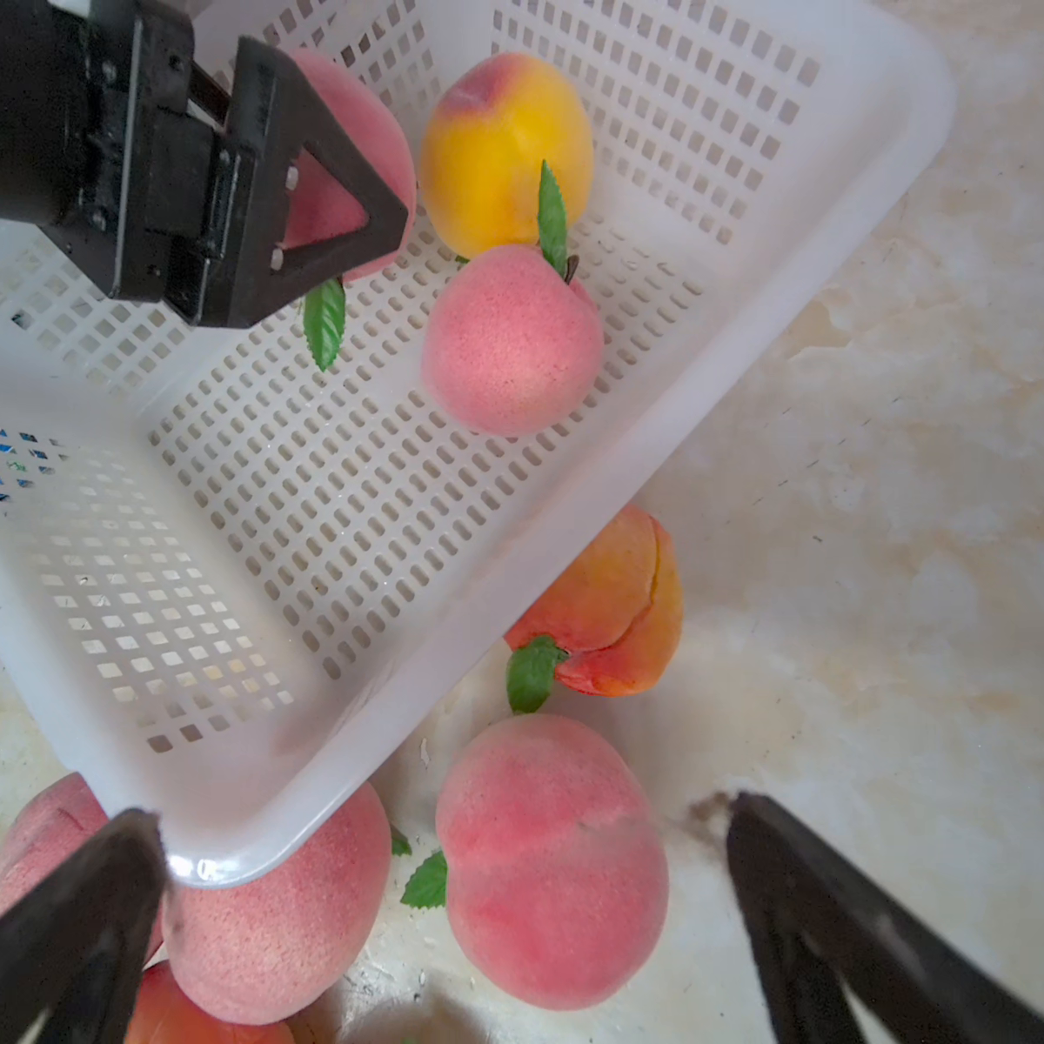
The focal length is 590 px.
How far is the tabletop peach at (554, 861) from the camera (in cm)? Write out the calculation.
True size ≈ 7.1 cm
Edge pixels: (448, 876), (662, 847)
Size in the image = sqrt((662 - 448)^2 + (876 - 847)^2) = 216 px
Distance = focal length * true size / size in the image = 590 * 7.1 / 216 = 19.4 cm
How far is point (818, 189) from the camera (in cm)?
22.9
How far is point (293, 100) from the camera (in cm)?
15.6
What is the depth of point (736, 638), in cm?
25.6
